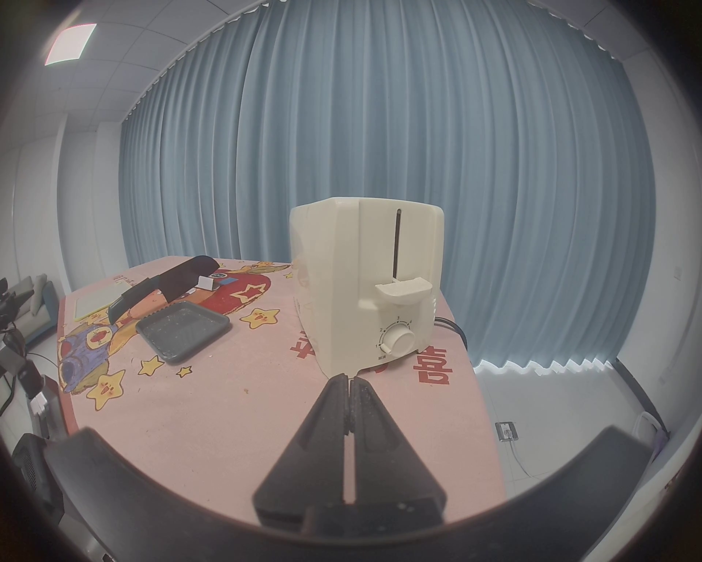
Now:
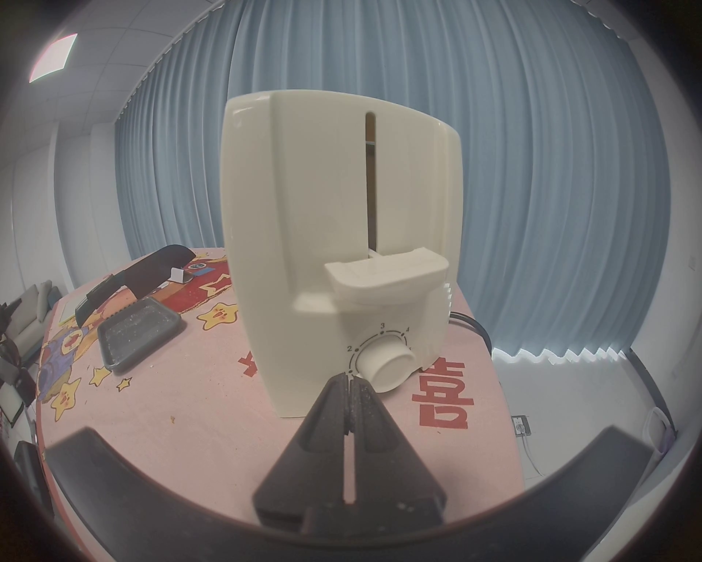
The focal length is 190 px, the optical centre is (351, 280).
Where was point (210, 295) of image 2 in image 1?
[244, 302]
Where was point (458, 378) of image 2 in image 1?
[442, 358]
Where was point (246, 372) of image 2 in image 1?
[299, 356]
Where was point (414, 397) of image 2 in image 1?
[414, 367]
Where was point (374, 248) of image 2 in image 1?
[395, 277]
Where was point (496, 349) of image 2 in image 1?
[484, 361]
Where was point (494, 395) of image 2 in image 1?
[466, 368]
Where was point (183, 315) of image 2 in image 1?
[229, 317]
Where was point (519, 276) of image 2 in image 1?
[504, 292]
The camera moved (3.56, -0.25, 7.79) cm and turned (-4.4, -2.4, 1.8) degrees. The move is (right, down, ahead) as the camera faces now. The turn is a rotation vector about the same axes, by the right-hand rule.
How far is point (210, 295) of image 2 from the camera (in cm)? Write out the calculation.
Same point in image 1: (244, 302)
Lens distortion: too large to triangulate
Estimated depth ≈ 24.8 cm
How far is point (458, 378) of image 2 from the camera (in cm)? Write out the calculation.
Same point in image 1: (442, 358)
Lens distortion: too large to triangulate
Estimated depth ≈ 12.0 cm
